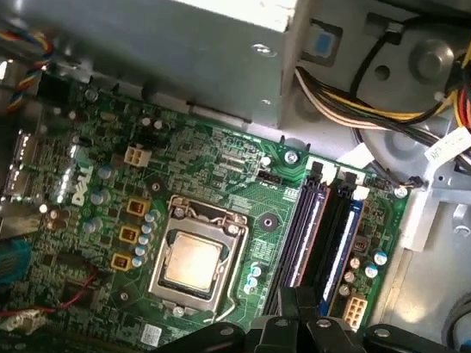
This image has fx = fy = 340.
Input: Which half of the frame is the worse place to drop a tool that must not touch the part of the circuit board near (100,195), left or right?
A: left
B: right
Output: A
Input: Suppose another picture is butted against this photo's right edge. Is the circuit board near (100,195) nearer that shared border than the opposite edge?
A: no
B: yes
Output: A
